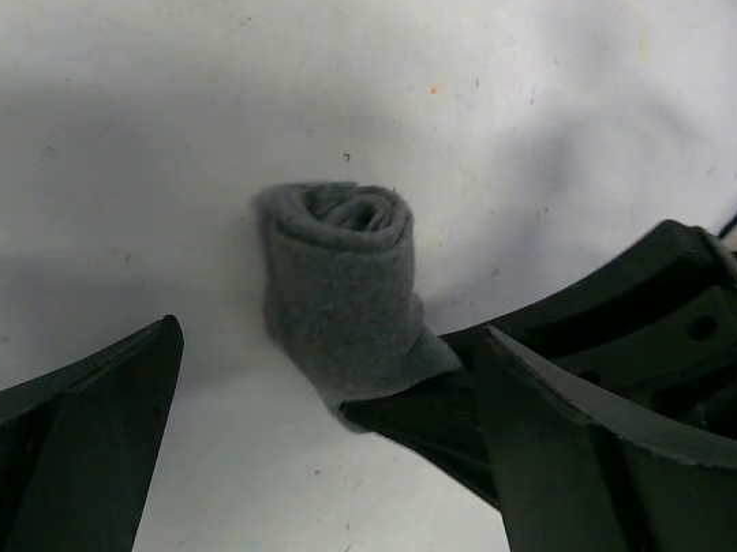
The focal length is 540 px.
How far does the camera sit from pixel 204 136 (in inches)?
5.72

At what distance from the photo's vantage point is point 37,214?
0.126 metres

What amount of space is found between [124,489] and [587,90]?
24.3 cm

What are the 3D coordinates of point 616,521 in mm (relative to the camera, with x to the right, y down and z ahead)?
(33, 33, 72)

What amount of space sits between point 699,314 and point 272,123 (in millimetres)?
129

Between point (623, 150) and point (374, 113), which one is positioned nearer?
point (374, 113)

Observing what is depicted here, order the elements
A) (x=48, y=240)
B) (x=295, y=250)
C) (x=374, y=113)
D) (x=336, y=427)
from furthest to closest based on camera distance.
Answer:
(x=336, y=427)
(x=374, y=113)
(x=295, y=250)
(x=48, y=240)

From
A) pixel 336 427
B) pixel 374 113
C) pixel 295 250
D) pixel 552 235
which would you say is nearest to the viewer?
pixel 295 250

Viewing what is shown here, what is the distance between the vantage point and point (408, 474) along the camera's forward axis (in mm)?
256

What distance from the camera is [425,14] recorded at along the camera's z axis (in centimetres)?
17.8

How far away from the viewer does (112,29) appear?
12.4cm

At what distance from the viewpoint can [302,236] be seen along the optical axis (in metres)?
0.152

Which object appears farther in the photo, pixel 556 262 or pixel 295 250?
pixel 556 262

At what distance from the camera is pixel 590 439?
0.079 meters

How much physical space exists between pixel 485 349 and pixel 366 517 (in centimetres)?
14.6

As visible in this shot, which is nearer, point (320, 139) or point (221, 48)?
point (221, 48)

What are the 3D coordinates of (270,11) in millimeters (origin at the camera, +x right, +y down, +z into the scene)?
(-27, -73, 146)

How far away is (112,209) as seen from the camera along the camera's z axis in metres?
0.136

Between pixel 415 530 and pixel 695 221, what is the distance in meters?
0.278

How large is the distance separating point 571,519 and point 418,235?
0.135 m

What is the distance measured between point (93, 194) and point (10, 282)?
29 millimetres

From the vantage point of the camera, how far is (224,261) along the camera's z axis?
161mm

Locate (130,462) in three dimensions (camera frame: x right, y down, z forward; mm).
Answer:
(-52, 41, 113)
